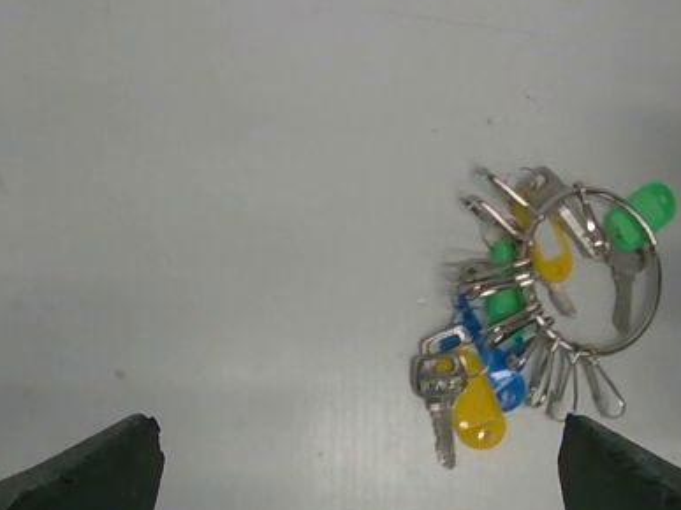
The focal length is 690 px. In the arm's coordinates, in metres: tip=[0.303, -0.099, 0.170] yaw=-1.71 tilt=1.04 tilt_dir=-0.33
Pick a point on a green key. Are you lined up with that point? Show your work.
Green key: pixel (651, 201)
Going straight down, the gripper lands at: (259, 431)
Offset right in the picture ≈ 0.200 m
Offset up in the picture ≈ 0.120 m
Picture right, in the arm's axes = (cos(yaw), sin(yaw)) = (cos(-1.71), sin(-1.71)) = (-0.139, -0.990)
Picture up, in the arm's axes = (-sin(yaw), cos(yaw)) = (0.990, -0.139)
Move = offset right × picture right + offset up × picture up = 0.200 × (-0.139, -0.990) + 0.120 × (0.990, -0.139) = (0.091, -0.215) m
Target = tip + move = (0.303, -0.099) + (0.091, -0.215) = (0.394, -0.314) m
Distance to move = √(0.091² + (-0.215)²) = 0.233 m
Lined up (within 0.02 m)? 0.233 ≥ 0.02, so no
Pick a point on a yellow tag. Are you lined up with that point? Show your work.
Yellow tag: pixel (479, 421)
Going straight down, the gripper lands at: (259, 431)
Offset right in the picture ≈ 0.099 m
Offset up in the picture ≈ 0.005 m
Picture right, in the arm's axes = (cos(yaw), sin(yaw)) = (cos(-1.71), sin(-1.71)) = (-0.139, -0.990)
Picture up, in the arm's axes = (-sin(yaw), cos(yaw)) = (0.990, -0.139)
Move = offset right × picture right + offset up × picture up = 0.099 × (-0.139, -0.990) + 0.005 × (0.990, -0.139) = (-0.009, -0.099) m
Target = tip + move = (0.303, -0.099) + (-0.009, -0.099) = (0.294, -0.198) m
Distance to move = √((-0.009)² + (-0.099)²) = 0.099 m
Lined up (within 0.02 m)? 0.099 ≥ 0.02, so no
